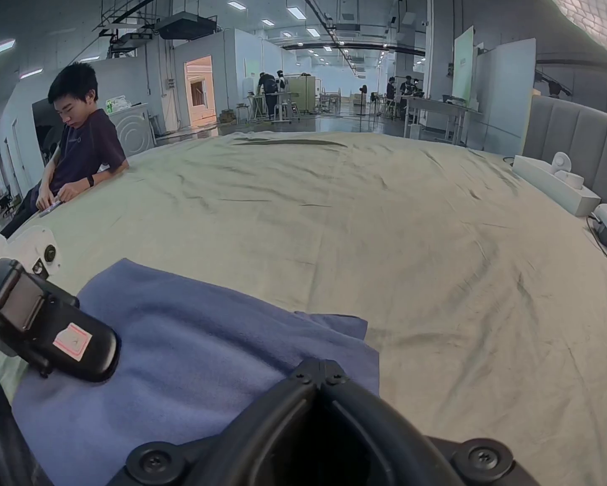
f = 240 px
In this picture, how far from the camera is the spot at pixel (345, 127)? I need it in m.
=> Roughly 4.325 m.
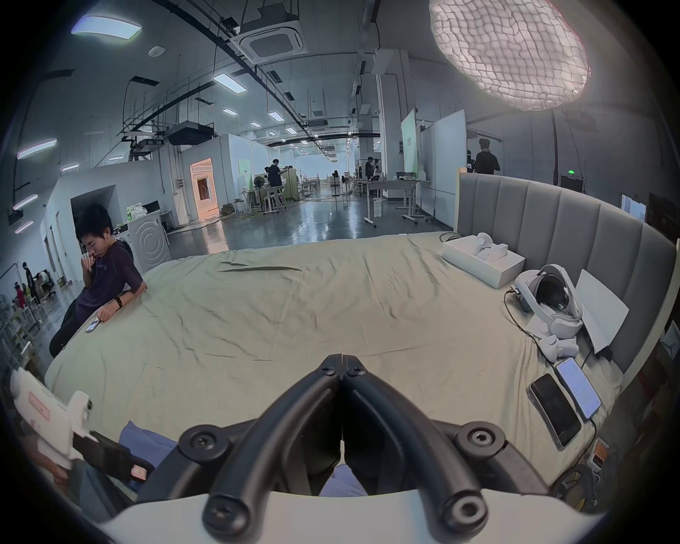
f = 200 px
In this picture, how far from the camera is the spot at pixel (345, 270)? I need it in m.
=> Roughly 0.725 m.
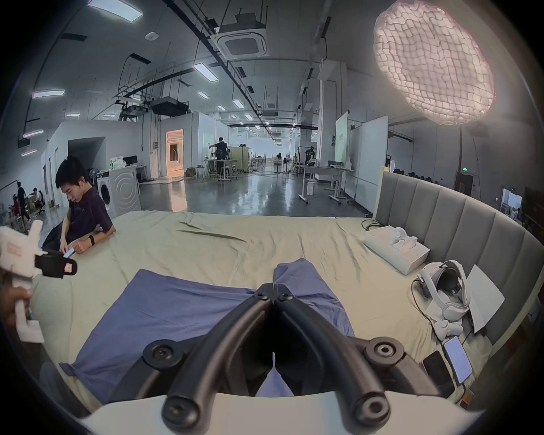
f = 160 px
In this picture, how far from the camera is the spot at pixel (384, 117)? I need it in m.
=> Roughly 1.889 m.
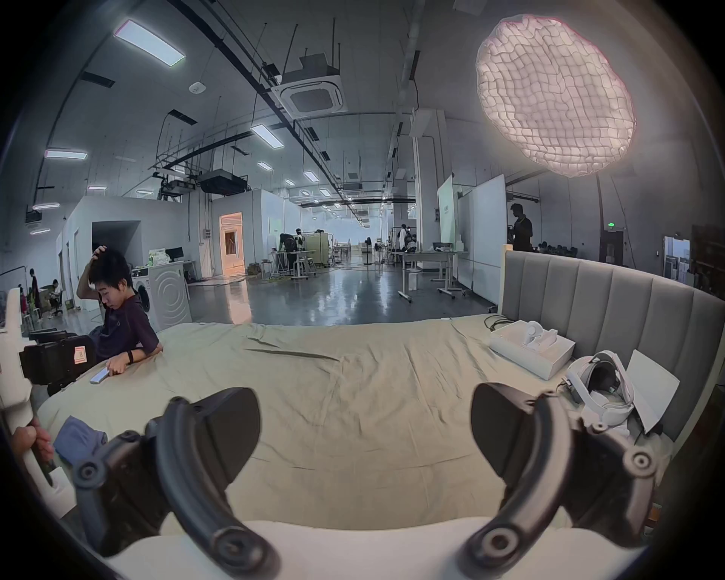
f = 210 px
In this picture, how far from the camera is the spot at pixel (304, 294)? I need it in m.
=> Roughly 4.001 m.
